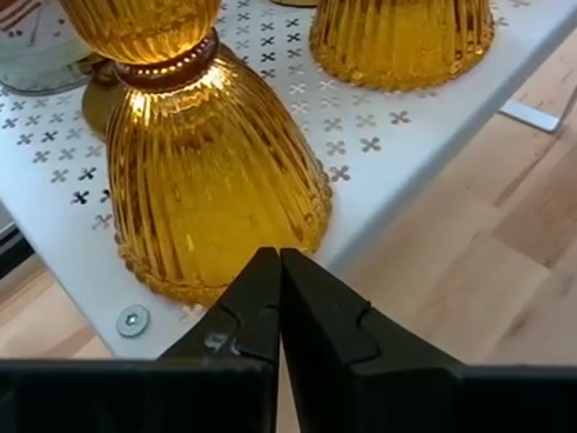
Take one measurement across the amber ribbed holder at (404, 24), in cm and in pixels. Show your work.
True size ≈ 6.2 cm
Opposite edges: (316, 18), (490, 18)
Apparent size = 490 - 316 = 174 px
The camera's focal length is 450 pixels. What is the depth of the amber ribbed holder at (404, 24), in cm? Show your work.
Distance from the camera = focal length * true size / apparent size = 450 * 6.2 / 174 = 16.0 cm
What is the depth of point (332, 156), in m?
0.15
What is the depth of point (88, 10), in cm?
8.5
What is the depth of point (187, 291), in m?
0.12
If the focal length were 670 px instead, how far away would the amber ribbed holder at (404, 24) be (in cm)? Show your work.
Distance from the camera = focal length * true size / apparent size = 670 * 6.2 / 174 = 23.9 cm
